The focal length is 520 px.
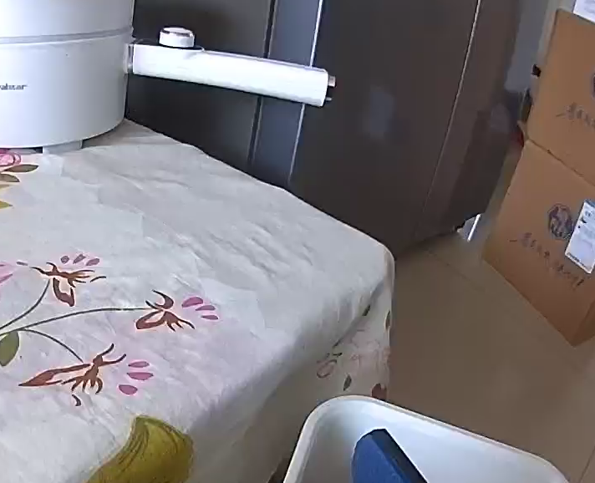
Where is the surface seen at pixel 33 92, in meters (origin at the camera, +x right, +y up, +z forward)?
(-0.225, 0.140, 0.402)

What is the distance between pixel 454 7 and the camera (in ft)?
2.352

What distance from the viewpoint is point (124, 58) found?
467 millimetres

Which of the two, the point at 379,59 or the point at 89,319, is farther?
the point at 379,59

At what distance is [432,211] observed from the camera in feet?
3.321

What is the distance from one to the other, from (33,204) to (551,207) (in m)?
0.989

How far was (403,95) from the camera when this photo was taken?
2.355 feet

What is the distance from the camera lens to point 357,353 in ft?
1.356

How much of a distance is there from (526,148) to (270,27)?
0.713m

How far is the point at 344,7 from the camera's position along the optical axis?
1.760ft

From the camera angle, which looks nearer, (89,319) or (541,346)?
(89,319)

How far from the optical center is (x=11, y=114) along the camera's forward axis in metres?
0.402

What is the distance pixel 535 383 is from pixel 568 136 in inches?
19.20

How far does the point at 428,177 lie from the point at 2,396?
2.720ft

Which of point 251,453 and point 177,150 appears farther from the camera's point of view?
point 177,150

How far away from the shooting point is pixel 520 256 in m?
1.078

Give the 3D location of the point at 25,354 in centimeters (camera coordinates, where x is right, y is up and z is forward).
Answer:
(-14.0, -5.8, 23.6)
